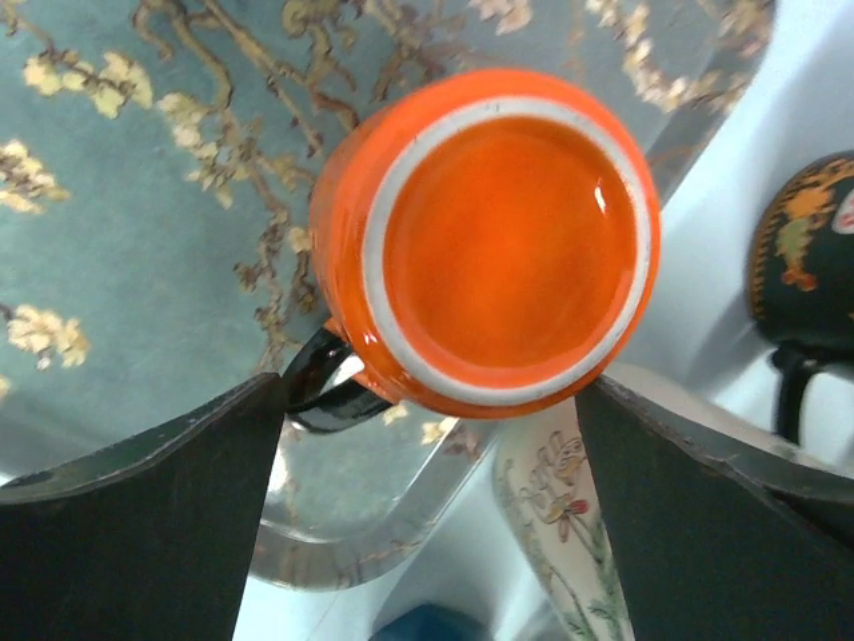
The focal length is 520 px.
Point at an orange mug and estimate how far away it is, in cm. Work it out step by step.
Location: (501, 241)
Edges: (333, 308), (651, 181)
Span in pixels = √((651 − 333)² + (308 − 181)²) = 342 px
Actual span ≈ 8.0 cm
Distance = focal length × actual span ÷ span in pixels = 520 × 8.0 ÷ 342 = 12.2 cm
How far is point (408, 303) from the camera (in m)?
0.12
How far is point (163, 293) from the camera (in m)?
0.18
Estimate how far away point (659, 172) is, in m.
0.20
